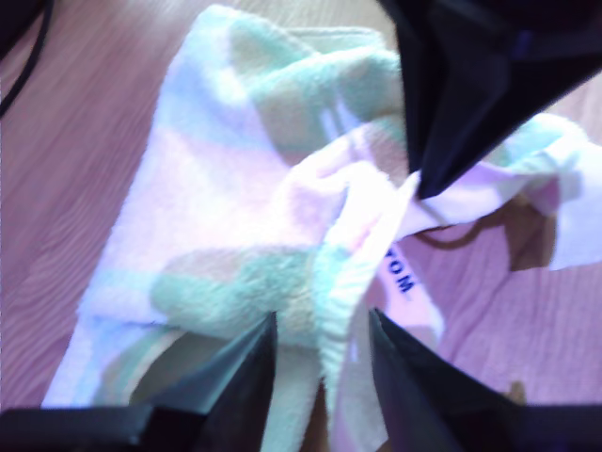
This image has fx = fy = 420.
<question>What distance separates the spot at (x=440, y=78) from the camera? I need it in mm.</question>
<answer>137 millimeters.</answer>
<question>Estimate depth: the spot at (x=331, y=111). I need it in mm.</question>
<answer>203 millimeters.</answer>
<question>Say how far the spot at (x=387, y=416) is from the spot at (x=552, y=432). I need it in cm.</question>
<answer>6.4 centimeters.</answer>
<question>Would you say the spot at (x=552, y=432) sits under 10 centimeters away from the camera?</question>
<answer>Yes.</answer>
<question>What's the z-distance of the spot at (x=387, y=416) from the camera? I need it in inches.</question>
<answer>4.4 inches.</answer>
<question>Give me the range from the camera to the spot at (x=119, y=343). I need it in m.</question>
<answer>0.199 meters.</answer>
